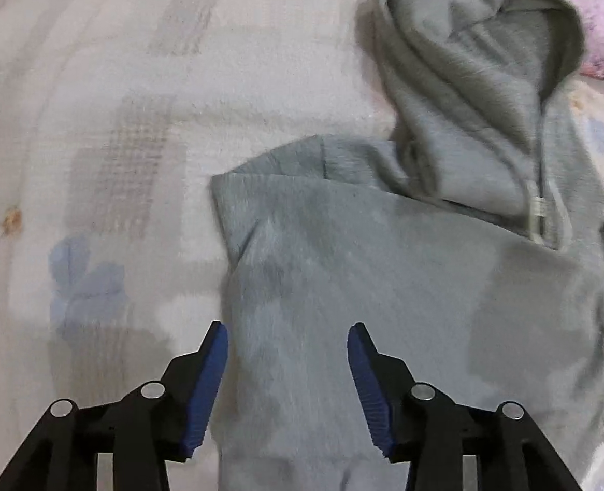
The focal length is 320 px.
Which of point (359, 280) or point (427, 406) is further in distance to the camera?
point (359, 280)

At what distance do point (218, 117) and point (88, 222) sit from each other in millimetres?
132

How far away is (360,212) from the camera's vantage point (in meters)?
0.213

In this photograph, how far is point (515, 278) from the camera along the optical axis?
0.218 m

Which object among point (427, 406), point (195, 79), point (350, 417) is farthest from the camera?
point (195, 79)

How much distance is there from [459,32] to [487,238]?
18.7 centimetres

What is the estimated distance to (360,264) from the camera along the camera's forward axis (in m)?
0.210

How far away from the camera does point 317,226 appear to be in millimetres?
212

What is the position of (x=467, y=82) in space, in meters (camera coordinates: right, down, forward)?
(0.128, -0.125, 0.197)

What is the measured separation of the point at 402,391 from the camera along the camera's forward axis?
0.079 metres

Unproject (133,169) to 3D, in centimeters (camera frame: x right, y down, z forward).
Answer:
(-12.9, -6.0, 21.7)

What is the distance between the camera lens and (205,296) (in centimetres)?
21.1

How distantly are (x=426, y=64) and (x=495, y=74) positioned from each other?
0.058 meters

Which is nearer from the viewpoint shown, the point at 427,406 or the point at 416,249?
the point at 427,406

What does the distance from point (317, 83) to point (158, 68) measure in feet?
0.456

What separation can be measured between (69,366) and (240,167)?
0.218 m

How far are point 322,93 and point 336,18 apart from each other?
9.4 centimetres

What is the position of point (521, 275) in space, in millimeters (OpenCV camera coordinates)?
(184, 23, 219)

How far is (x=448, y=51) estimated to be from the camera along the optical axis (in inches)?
7.45

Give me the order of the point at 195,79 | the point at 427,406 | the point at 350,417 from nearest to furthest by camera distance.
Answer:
1. the point at 427,406
2. the point at 350,417
3. the point at 195,79

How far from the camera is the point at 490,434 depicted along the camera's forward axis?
0.202 ft

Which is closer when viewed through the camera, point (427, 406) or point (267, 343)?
point (427, 406)

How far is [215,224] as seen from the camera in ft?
0.710
